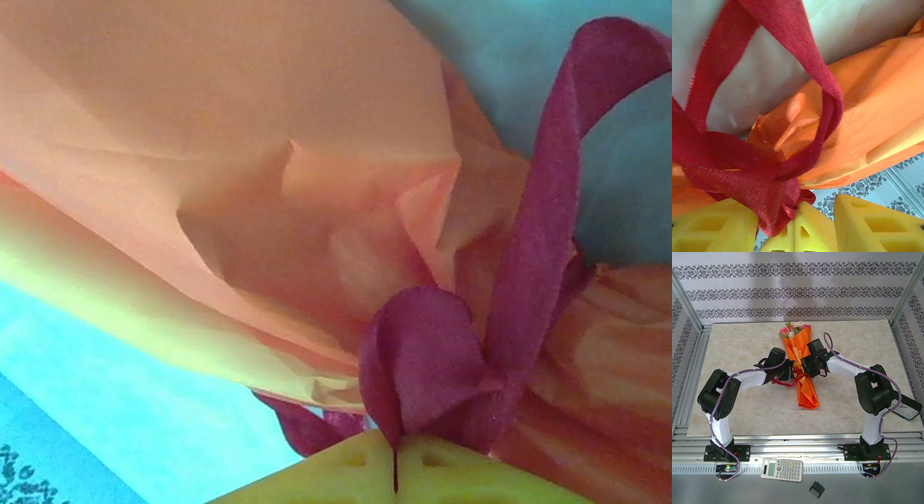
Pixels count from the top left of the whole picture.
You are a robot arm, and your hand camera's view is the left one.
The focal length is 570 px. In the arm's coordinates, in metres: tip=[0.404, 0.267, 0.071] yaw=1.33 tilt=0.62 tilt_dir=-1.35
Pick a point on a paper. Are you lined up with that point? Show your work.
Paper: pixel (189, 112)
Where the gripper would land if lowered vertically: (526, 259)
Offset right in the picture ≈ -0.034 m
Offset up in the picture ≈ 0.052 m
Picture right, in the arm's axes = (cos(yaw), sin(yaw)) = (cos(1.33), sin(1.33)) = (0.238, 0.971)
Picture up, in the arm's axes = (-sin(yaw), cos(yaw)) = (-0.971, 0.238)
Move = offset right · picture right + offset up · picture up = -0.034 · (0.238, 0.971) + 0.052 · (-0.971, 0.238) = (-0.059, -0.021) m
Goal = tip + move = (0.404, 0.267) + (-0.059, -0.021) = (0.345, 0.246) m
Distance to move = √((-0.059)² + (-0.021)²) = 0.063 m
Lined up (within 0.02 m)? 0.063 ≥ 0.02, so no
